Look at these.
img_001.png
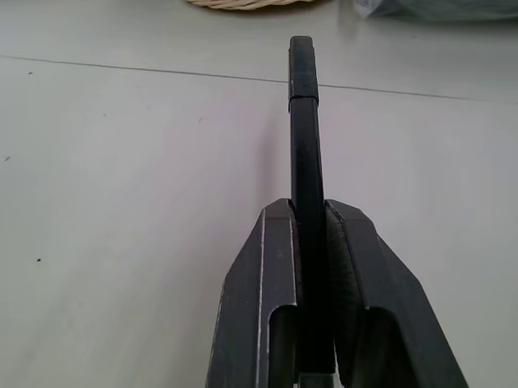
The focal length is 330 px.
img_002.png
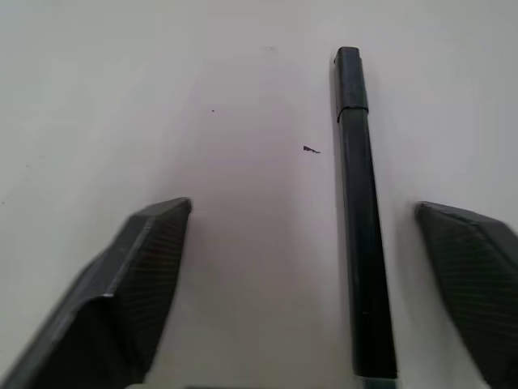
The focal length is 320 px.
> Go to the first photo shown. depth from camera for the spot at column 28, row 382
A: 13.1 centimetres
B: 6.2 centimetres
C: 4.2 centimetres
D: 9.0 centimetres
A: 13.1 centimetres
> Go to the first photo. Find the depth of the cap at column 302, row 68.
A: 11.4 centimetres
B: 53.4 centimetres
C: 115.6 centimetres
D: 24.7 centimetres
A: 11.4 centimetres
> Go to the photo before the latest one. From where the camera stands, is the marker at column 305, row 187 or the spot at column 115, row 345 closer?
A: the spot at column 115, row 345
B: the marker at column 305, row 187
B: the marker at column 305, row 187
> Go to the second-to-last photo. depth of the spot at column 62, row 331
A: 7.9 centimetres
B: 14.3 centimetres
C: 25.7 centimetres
B: 14.3 centimetres
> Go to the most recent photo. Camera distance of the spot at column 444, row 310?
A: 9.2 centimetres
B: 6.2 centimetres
A: 9.2 centimetres
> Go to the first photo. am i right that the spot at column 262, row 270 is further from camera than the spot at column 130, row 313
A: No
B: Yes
A: No
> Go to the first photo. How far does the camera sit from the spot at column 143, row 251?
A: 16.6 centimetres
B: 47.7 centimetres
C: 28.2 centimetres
A: 16.6 centimetres
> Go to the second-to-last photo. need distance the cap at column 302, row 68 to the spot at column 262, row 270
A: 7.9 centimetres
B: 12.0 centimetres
A: 7.9 centimetres
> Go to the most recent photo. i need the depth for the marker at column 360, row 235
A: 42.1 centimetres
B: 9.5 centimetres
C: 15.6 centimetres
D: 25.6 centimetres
B: 9.5 centimetres
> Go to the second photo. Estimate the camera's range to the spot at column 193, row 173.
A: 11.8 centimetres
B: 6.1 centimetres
A: 11.8 centimetres
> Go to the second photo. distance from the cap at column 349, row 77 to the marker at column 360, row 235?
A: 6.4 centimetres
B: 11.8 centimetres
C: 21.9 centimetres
A: 6.4 centimetres
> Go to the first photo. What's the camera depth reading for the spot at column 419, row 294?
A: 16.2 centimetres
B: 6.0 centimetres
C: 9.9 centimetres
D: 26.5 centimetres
B: 6.0 centimetres
